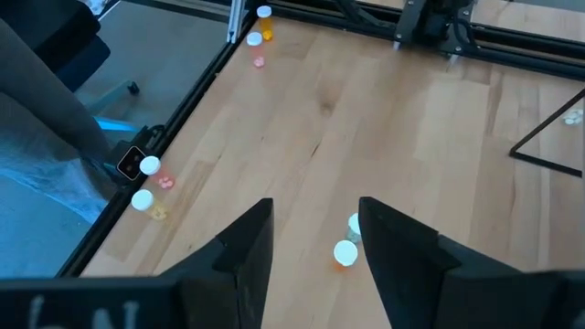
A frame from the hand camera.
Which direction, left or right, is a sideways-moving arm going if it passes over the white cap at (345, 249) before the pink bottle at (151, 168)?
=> Left.
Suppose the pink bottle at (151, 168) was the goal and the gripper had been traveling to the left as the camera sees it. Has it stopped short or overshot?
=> Stopped short.
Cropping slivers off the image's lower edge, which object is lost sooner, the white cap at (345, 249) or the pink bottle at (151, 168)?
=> The white cap.
